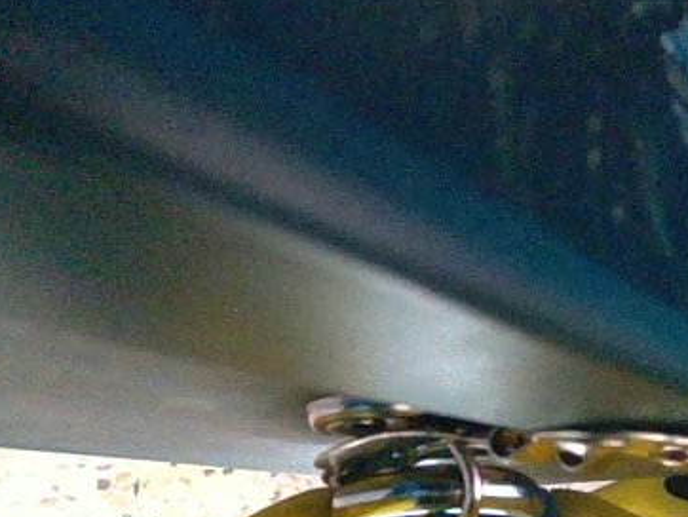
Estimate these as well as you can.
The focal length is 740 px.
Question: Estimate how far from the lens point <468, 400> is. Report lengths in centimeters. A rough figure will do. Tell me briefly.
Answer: Roughly 7 cm from the viewpoint.

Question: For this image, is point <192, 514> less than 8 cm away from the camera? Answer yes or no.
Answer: No

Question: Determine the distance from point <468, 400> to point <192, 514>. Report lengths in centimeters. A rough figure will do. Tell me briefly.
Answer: Around 10 cm.

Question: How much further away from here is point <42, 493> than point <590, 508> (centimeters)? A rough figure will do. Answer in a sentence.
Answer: It's 5 cm deeper.

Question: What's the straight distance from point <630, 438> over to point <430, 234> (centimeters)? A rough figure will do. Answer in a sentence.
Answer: It's about 5 cm.

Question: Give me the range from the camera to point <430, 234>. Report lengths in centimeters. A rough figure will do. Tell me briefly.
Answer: Somewhere near 4 cm.

